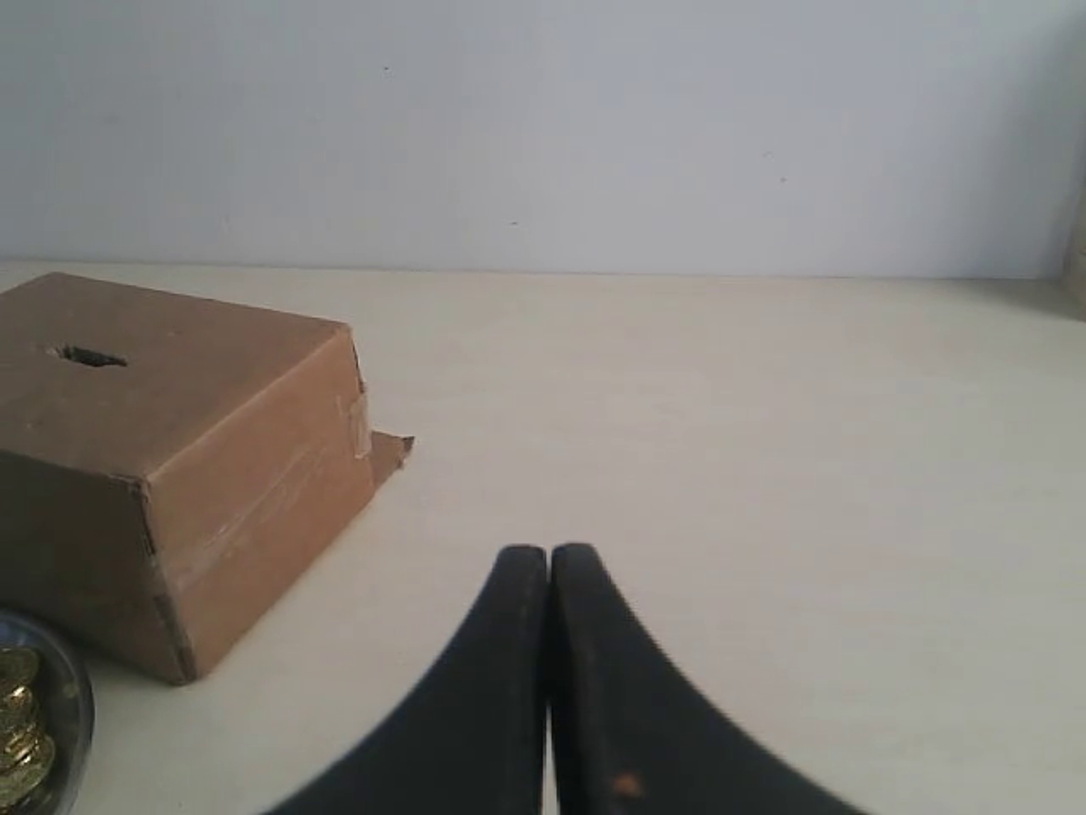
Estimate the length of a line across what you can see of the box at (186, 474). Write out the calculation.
Real span ≈ 17.0 cm
Opposite edges: (152, 673), (217, 302)
Span in pixels = √((217 − 152)² + (673 − 302)²) = 377 px
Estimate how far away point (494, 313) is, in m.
0.636
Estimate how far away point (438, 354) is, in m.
0.583
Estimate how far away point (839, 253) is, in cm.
66.9
